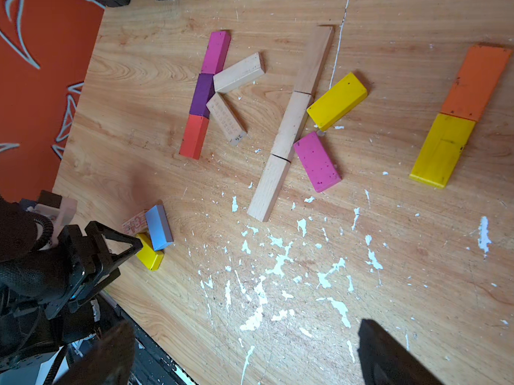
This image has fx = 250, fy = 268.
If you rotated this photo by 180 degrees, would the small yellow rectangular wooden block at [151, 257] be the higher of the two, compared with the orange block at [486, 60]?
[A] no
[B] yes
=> B
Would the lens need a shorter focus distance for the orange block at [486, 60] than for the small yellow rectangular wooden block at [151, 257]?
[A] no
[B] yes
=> B
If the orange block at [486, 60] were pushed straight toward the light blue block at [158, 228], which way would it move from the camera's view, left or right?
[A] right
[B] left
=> B
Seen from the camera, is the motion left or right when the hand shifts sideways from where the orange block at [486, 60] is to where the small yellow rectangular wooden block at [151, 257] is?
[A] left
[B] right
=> A
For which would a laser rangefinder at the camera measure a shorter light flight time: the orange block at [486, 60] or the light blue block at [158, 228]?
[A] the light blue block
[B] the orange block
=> B
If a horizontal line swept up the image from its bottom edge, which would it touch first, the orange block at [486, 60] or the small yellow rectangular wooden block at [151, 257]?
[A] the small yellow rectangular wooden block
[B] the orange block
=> A
